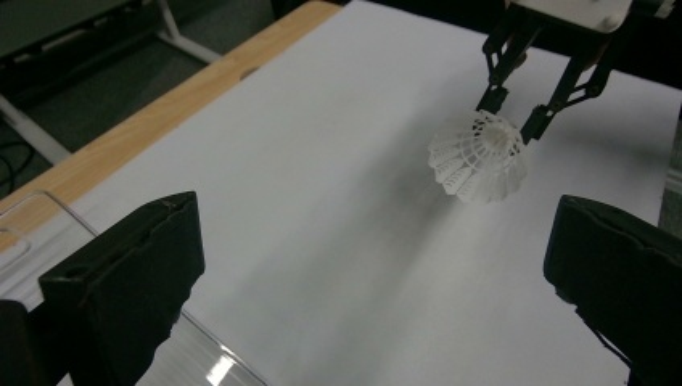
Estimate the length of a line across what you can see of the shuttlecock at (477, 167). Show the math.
True span ≈ 6.8 cm
Endpoints: (477, 111), (477, 201)
Span in pixels = 201 - 111 = 90 px
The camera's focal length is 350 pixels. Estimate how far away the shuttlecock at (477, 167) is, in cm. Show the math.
Distance from the camera = focal length · true span / span in pixels = 350 · 6.8 / 90 = 26.4 cm
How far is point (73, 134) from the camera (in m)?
1.34
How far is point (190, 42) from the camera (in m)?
1.70
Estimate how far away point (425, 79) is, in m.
0.47
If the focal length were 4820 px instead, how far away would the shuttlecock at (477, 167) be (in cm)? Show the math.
Distance from the camera = focal length · true span / span in pixels = 4820 · 6.8 / 90 = 364.2 cm
